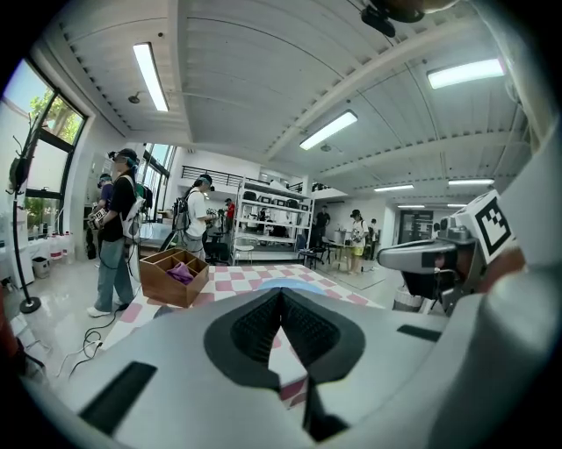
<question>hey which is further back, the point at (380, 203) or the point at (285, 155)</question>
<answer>the point at (380, 203)</answer>
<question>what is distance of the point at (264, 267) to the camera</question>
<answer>about 74 cm</answer>
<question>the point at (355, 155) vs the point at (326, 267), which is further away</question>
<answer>the point at (326, 267)</answer>
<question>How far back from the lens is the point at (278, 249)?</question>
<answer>about 397 cm</answer>
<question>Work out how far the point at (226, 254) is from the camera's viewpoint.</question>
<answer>about 288 cm</answer>
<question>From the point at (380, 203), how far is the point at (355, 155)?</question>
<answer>about 336 cm</answer>
